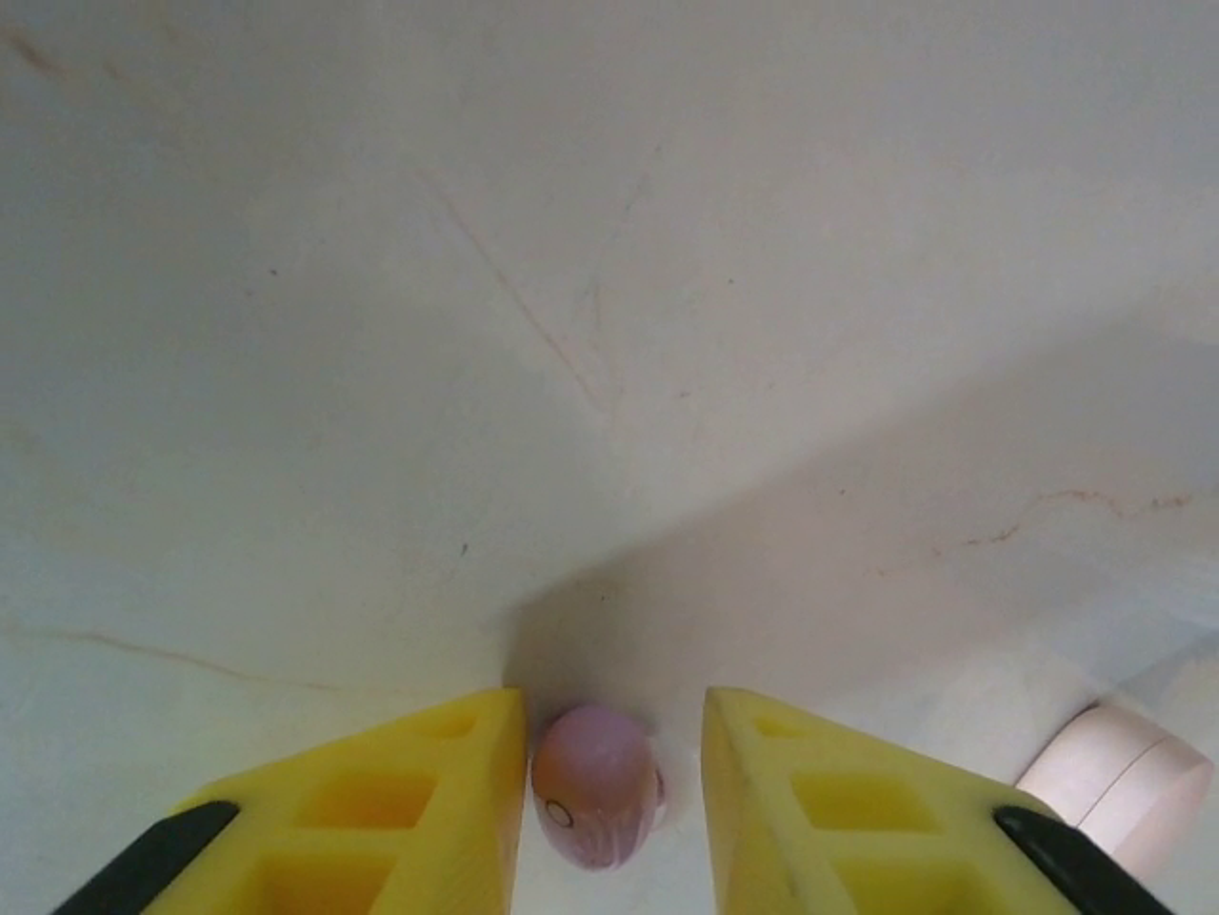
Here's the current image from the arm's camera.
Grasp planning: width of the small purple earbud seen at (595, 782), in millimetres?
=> Something like 16 millimetres.
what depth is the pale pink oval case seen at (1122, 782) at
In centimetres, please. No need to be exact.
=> That's 17 centimetres.
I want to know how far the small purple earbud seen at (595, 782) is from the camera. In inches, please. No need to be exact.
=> Depth: 3 inches.
